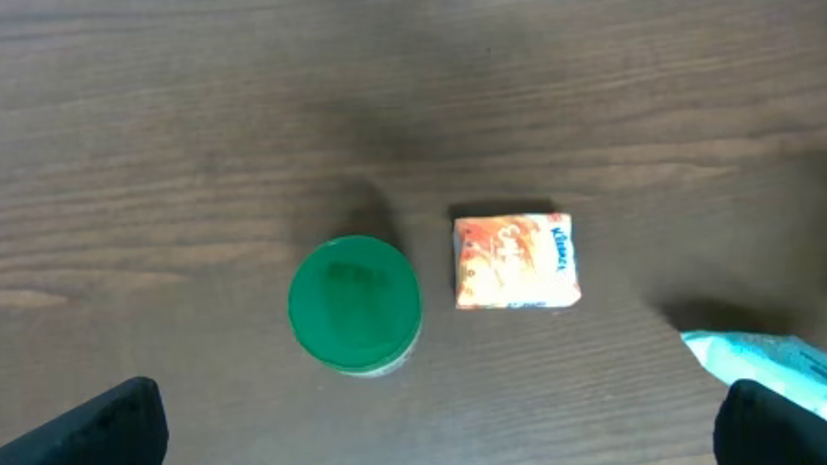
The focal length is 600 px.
Query: find the forward offset of the mint packet at x=776, y=361 from the fingertips along the tool axis
(Unit: centimeters) Roughly is fine. Number only.
Result: 16
Query: On which side, left or right, of the fingers is the mint packet at x=776, y=361?
Result: right
